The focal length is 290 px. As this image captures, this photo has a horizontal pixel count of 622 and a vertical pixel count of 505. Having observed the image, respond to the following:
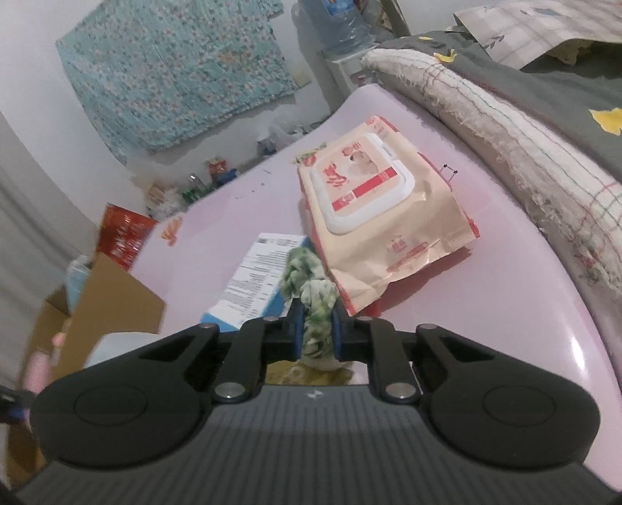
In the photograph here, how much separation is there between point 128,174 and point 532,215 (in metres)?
2.038

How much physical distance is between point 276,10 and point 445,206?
159.3 cm

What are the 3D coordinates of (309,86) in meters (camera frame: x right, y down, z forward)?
(-0.039, -0.890, 1.511)

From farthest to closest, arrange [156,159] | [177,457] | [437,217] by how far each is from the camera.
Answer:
[156,159]
[437,217]
[177,457]

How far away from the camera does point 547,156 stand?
0.156 metres

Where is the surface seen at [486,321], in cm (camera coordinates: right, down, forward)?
(10.9, 5.2, 15.7)

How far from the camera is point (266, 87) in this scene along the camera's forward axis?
146.3 cm

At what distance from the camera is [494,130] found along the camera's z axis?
198mm

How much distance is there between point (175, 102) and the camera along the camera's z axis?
1.400 m

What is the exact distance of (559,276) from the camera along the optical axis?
0.458 feet

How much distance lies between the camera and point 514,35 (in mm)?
262

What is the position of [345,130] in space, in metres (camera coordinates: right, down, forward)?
(0.043, -0.163, 0.405)

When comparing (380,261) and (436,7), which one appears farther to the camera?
(436,7)

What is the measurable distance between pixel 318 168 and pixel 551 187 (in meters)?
0.208

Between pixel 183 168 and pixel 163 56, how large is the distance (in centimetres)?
73.4

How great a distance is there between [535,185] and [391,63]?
1.010ft

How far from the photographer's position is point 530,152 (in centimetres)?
16.8

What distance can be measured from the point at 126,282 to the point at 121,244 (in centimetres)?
123.4

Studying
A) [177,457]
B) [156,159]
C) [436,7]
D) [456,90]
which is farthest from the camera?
[156,159]

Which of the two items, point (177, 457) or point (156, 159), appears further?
point (156, 159)

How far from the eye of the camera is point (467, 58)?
0.861ft

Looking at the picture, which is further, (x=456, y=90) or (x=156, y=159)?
(x=156, y=159)

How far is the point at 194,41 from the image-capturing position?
3.947 ft
